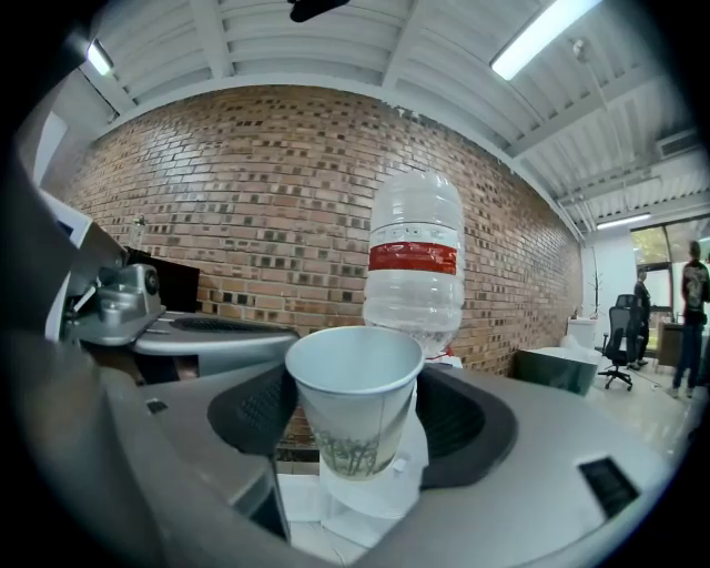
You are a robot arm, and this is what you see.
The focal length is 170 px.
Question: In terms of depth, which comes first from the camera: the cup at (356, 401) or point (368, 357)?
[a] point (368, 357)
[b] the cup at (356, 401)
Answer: b

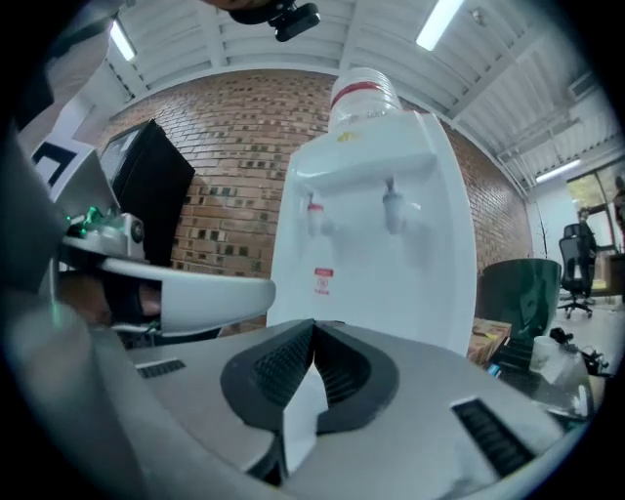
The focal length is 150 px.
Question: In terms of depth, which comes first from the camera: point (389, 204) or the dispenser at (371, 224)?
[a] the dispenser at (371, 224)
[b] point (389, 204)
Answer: b

